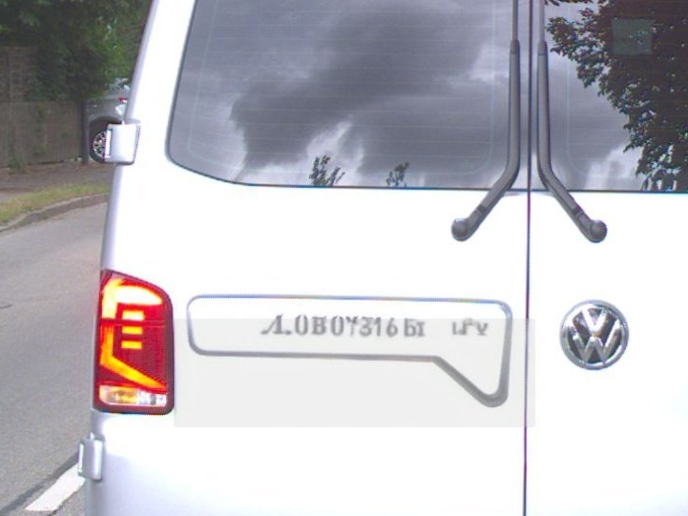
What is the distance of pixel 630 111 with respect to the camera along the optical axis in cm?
646

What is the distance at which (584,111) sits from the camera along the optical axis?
650 cm

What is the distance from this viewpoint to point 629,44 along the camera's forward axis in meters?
6.37

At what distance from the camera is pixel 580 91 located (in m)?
6.49

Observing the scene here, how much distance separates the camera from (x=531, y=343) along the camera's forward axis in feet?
21.1

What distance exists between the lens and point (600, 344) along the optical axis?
6.37 metres

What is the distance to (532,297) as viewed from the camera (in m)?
6.43

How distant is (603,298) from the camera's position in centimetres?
642

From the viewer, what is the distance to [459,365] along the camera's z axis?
21.3 ft
